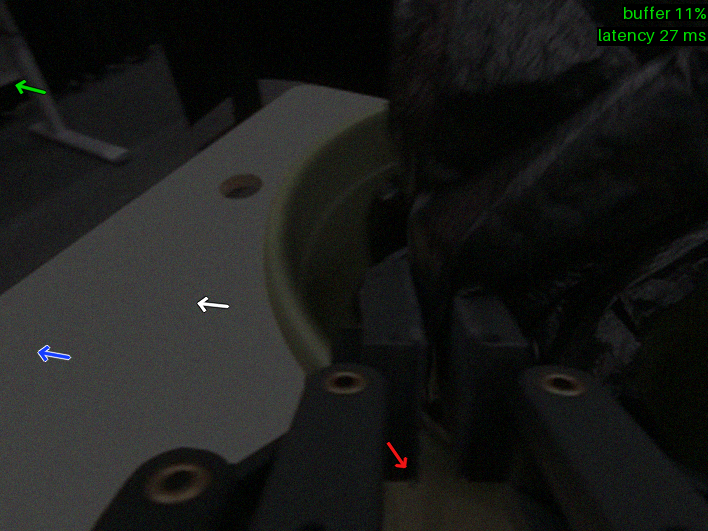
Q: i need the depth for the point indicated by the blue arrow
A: 0.396 m
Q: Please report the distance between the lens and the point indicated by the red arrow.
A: 0.081 m
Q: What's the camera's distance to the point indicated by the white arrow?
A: 0.426 m
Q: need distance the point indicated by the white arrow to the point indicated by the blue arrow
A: 0.121 m
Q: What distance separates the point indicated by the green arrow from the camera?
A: 2.116 m
